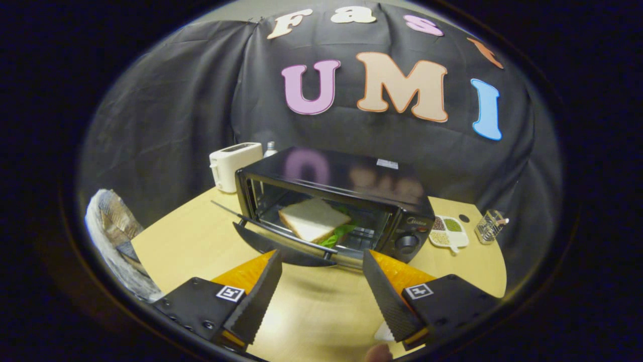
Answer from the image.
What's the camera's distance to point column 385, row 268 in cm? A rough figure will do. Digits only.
11
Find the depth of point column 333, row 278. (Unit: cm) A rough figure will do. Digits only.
28
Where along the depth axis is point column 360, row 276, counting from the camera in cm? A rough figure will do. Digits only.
28
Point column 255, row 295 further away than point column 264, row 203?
No.
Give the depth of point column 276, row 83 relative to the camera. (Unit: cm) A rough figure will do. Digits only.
62
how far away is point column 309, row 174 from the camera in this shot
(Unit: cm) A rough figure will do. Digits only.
27
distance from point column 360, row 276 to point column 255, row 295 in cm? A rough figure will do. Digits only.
27
